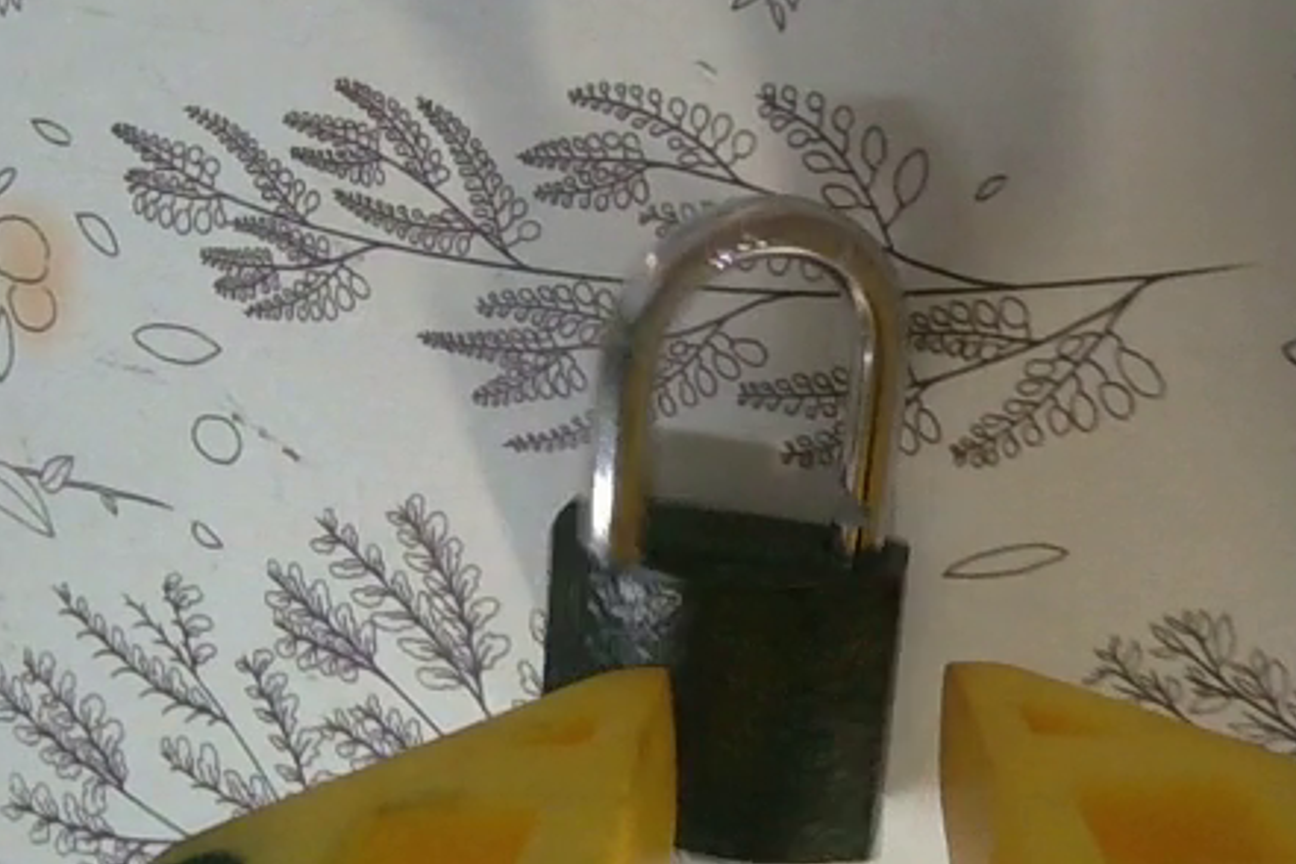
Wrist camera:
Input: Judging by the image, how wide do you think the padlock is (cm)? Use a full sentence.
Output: In reality, the padlock is 3.2cm wide.
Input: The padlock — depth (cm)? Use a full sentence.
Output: The estimated depth of the padlock from the camera is 9.5cm.
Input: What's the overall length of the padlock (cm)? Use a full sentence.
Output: Taking its longest dimension, the padlock measures about 5.7cm.
